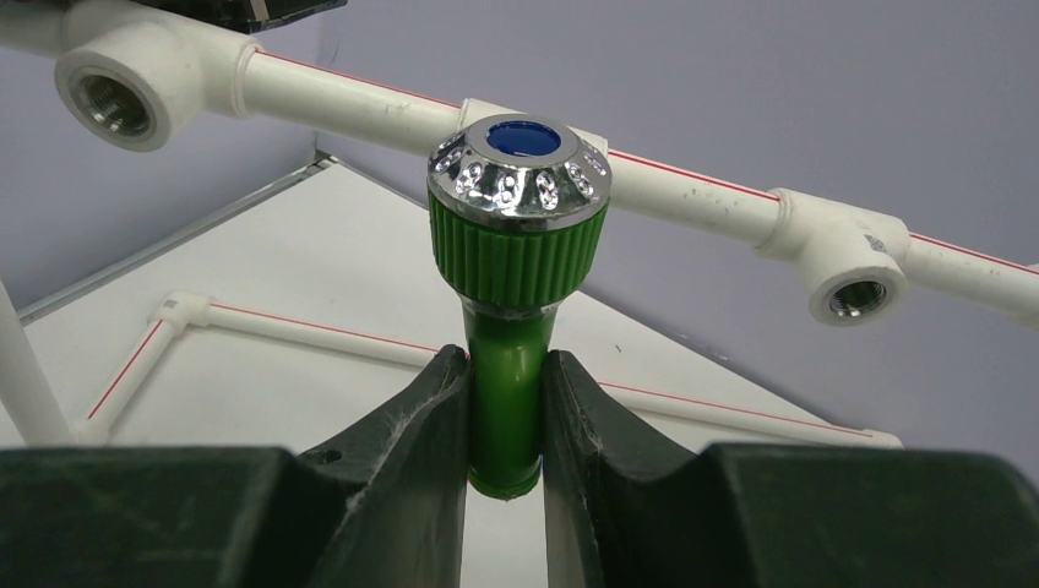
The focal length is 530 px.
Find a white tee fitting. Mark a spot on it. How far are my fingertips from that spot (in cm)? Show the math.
Where the fingertips would meet: pixel (506, 356), depth: about 14.9 cm
White tee fitting: pixel (842, 241), depth: about 22.4 cm
Ahead = object depth - fingertip depth = 22.4 - 14.9 = 7.5 cm
Right of the fingertips: about 14.2 cm
Down from the fingertips: about -3.9 cm
Straight-line distance = sqrt(ahead^2 + right^2 + down^2) = sqrt(7.5^2 + 14.2^2 + (-3.9)^2) = 16.5 cm
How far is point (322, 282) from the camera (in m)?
0.655
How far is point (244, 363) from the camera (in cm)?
54.8
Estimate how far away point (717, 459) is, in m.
0.036
